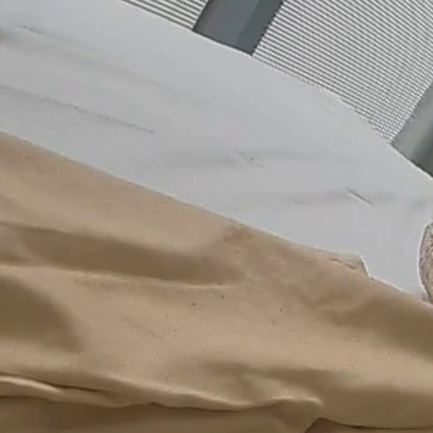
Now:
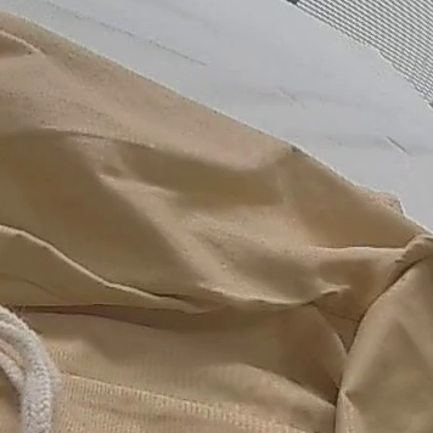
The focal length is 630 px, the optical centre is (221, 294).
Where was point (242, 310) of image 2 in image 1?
[170, 404]
